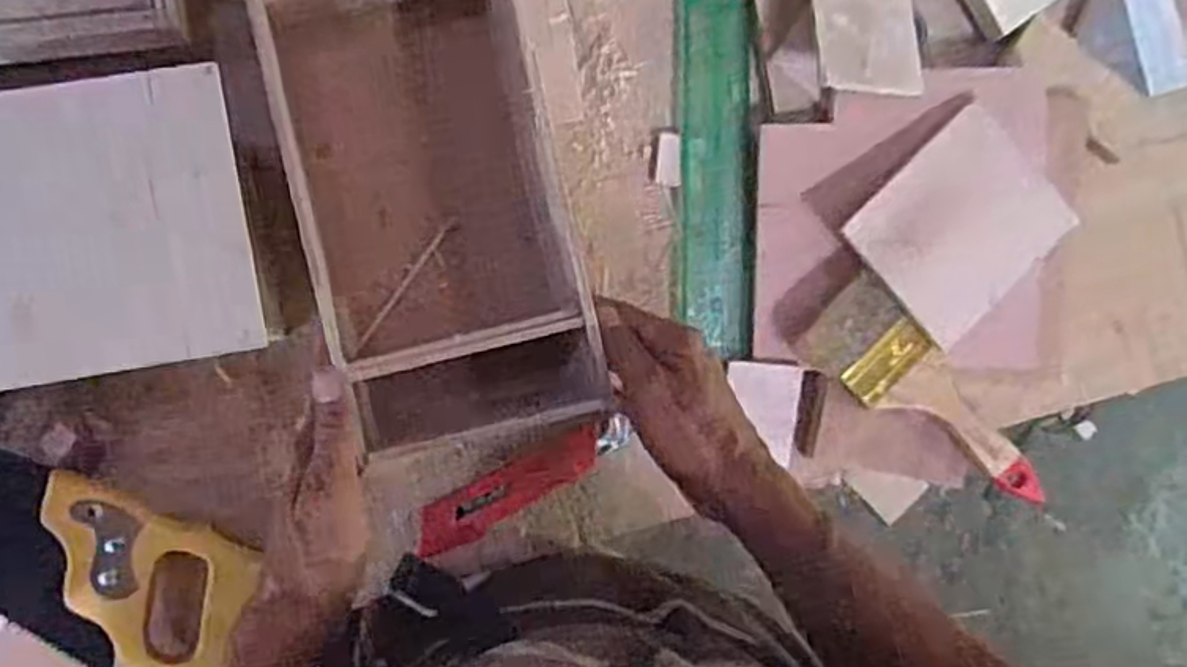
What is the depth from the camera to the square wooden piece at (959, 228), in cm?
57.2
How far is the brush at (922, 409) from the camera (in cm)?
58.5
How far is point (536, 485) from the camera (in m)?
0.574
